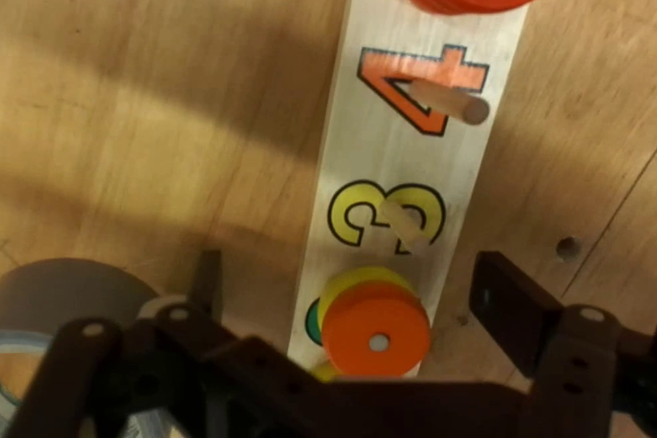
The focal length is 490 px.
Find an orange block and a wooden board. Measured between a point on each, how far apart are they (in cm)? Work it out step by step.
Orange block: pixel (375, 329), depth ≈ 16.4 cm
Wooden board: pixel (394, 152), depth ≈ 16.6 cm
Offset in the image plane ≈ 6.0 cm
Depth offset = 16.6 - 16.4 = 0.2 cm
Straight-line distance = √(offset in the image plane² + depth offset²) = √(6.0² + 0.2²) = 6.0 cm
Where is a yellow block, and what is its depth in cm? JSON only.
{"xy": [362, 275], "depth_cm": 17.3}
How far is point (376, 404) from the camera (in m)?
0.088
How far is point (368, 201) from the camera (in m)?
0.172
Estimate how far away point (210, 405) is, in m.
0.097
